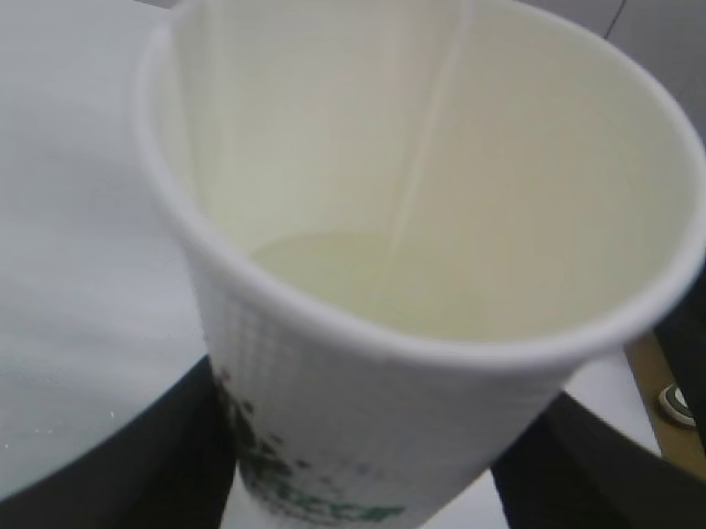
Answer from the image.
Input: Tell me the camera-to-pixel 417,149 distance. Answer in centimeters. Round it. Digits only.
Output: 12
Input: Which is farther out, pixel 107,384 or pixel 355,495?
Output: pixel 107,384
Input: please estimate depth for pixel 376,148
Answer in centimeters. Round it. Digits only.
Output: 12
